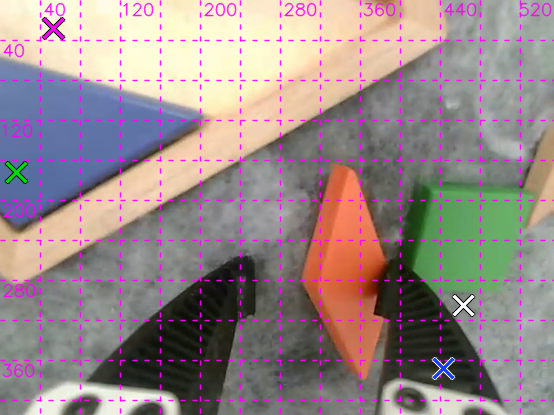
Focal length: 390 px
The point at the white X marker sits 15.1 cm from the camera.
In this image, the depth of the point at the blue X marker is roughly 8.3 cm.
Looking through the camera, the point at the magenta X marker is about 8.2 cm away.
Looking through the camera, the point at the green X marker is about 8.7 cm away.
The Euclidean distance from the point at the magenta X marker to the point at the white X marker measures 15.7 cm.
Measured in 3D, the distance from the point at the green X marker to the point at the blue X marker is 10.2 cm.
